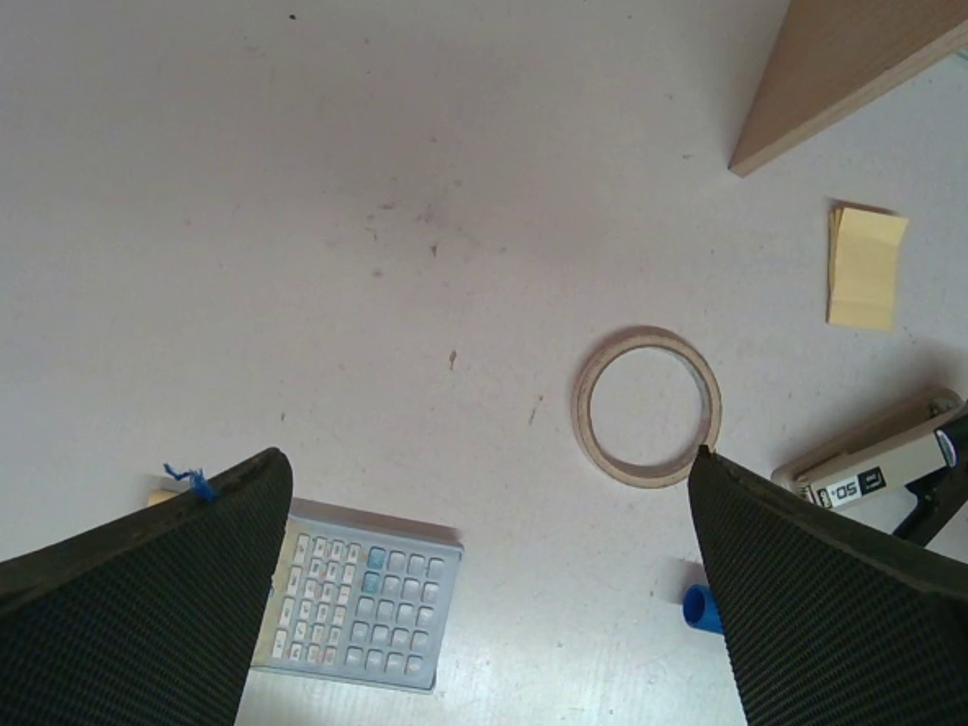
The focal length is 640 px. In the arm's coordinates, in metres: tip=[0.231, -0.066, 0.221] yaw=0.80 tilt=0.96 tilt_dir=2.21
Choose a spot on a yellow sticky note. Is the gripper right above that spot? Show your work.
Yellow sticky note: pixel (867, 267)
Spot straight below the gripper: (401, 444)
Gap right in the picture ≈ 0.304 m
Gap up in the picture ≈ 0.117 m
Picture right, in the arm's axes = (cos(yaw), sin(yaw)) = (cos(0.80), sin(0.80)) = (0.697, 0.717)
Picture up, in the arm's axes = (-sin(yaw), cos(yaw)) = (-0.717, 0.697)
Move = gap right * picture right + gap up * picture up = 0.304 * (0.697, 0.717) + 0.117 * (-0.717, 0.697) = (0.128, 0.300) m
Target = tip + move = (0.231, -0.066) + (0.128, 0.300) = (0.359, 0.234) m
Distance to move = sqrt(0.128^2 + 0.300^2) = 0.326 m
Lined up (within 0.02 m)? 0.326 >= 0.02, so no
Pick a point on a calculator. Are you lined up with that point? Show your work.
Calculator: pixel (358, 592)
Spot straight below the gripper: (401, 444)
Gap right in the picture ≈ -0.022 m
Gap up in the picture ≈ -0.077 m
Picture right, in the arm's axes = (cos(yaw), sin(yaw)) = (cos(0.80), sin(0.80)) = (0.697, 0.717)
Picture up, in the arm's axes = (-sin(yaw), cos(yaw)) = (-0.717, 0.697)
Move = gap right * picture right + gap up * picture up = -0.022 * (0.697, 0.717) + (-0.077) * (-0.717, 0.697) = (0.040, -0.069) m
Target = tip + move = (0.231, -0.066) + (0.040, -0.069) = (0.271, -0.135) m
Distance to move = sqrt(0.040^2 + (-0.069)^2) = 0.080 m
Lined up (within 0.02 m)? 0.080 >= 0.02, so no
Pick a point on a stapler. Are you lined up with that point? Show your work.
Stapler: pixel (872, 473)
Spot straight below the gripper: (401, 444)
Gap right in the picture ≈ 0.271 m
Gap up in the picture ≈ -0.016 m
Picture right, in the arm's axes = (cos(yaw), sin(yaw)) = (cos(0.80), sin(0.80)) = (0.697, 0.717)
Picture up, in the arm's axes = (-sin(yaw), cos(yaw)) = (-0.717, 0.697)
Move = gap right * picture right + gap up * picture up = 0.271 * (0.697, 0.717) + (-0.016) * (-0.717, 0.697) = (0.200, 0.183) m
Target = tip + move = (0.231, -0.066) + (0.200, 0.183) = (0.431, 0.117) m
Distance to move = sqrt(0.200^2 + 0.183^2) = 0.271 m
Lined up (within 0.02 m)? 0.271 >= 0.02, so no
